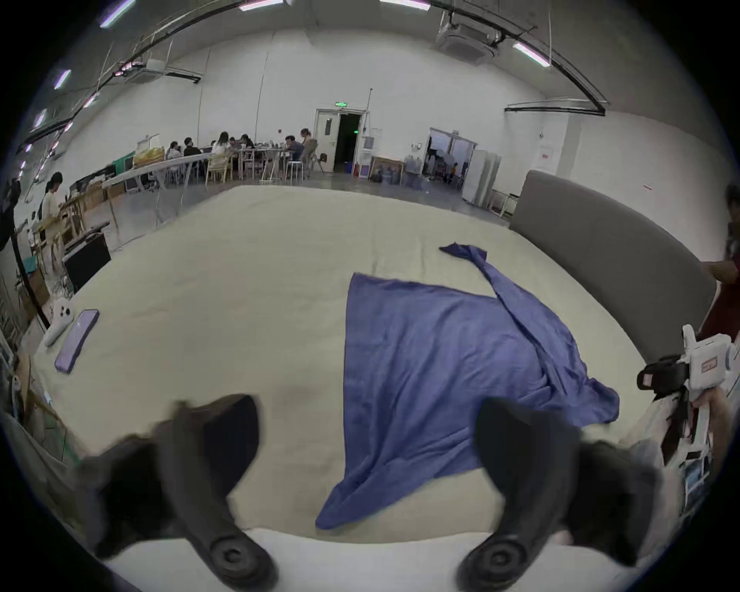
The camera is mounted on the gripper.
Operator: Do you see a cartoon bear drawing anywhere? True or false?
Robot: false
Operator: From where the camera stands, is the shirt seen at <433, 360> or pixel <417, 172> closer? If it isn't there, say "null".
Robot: the shirt seen at <433, 360>
